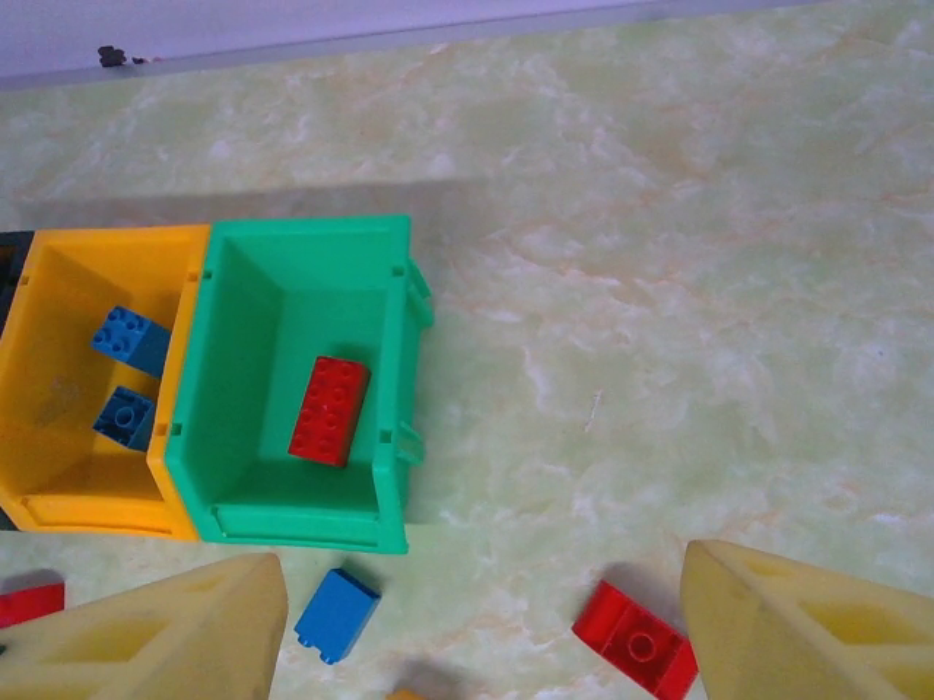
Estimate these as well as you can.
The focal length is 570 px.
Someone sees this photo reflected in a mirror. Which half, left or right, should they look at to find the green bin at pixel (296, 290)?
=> right
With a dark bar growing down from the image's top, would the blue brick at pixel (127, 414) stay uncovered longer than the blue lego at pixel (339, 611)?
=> no
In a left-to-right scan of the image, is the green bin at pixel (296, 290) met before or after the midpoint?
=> before
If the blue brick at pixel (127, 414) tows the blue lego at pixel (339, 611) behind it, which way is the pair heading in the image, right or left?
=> left
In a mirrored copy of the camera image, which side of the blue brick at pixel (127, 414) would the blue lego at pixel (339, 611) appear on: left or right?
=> left
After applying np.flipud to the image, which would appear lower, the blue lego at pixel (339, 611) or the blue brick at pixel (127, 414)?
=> the blue brick
